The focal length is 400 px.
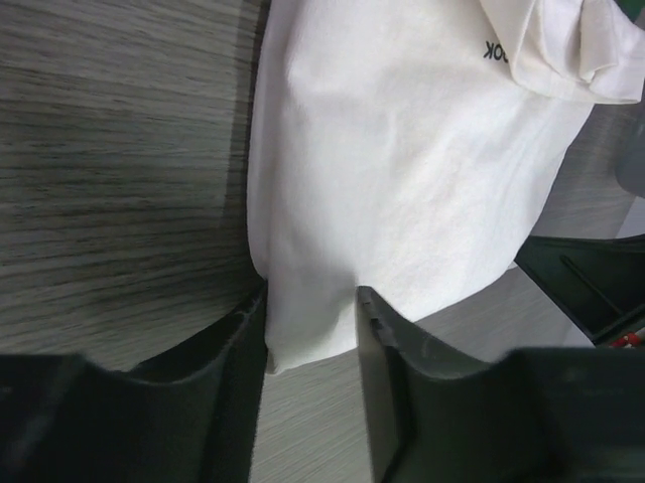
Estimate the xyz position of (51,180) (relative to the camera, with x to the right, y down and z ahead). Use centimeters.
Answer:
(-6.3, -1.5, 9.1)

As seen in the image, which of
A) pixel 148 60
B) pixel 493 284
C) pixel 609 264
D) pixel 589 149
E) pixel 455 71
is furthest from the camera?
pixel 589 149

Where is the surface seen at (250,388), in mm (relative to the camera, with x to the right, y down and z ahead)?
(-19, 37, 101)

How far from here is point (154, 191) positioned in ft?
0.354

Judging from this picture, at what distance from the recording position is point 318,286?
5.51 inches

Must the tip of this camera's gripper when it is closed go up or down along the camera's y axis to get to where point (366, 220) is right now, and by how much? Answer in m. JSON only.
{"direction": "up", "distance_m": 0.026}

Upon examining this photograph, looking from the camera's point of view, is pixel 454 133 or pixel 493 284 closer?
pixel 454 133

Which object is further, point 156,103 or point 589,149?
point 589,149

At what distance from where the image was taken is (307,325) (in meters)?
0.144

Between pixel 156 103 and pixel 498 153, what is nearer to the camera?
pixel 156 103

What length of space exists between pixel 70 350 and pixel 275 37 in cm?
10.4

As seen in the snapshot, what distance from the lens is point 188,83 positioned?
0.337ft

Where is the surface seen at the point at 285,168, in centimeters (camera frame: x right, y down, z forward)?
(-1.1, -2.2, 11.6)

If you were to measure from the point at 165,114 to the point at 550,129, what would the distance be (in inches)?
8.00

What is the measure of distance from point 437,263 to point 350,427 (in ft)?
0.428

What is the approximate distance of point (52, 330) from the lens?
0.105 metres

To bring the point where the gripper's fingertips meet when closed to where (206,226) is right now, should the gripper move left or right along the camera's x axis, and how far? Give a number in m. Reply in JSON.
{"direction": "left", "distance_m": 0.033}

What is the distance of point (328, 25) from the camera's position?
4.20 inches

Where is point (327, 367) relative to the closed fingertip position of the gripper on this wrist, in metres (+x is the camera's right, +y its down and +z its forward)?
(0.005, 0.045, 0.052)

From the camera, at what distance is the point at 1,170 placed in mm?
84

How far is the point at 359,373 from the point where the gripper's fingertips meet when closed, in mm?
97

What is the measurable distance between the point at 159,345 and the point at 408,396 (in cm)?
9.3

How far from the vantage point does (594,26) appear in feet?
0.521

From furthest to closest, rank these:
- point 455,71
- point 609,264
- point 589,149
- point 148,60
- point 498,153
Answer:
point 589,149
point 609,264
point 498,153
point 455,71
point 148,60

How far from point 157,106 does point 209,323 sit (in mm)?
74

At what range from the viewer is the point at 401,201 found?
15.1cm

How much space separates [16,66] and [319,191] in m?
0.079
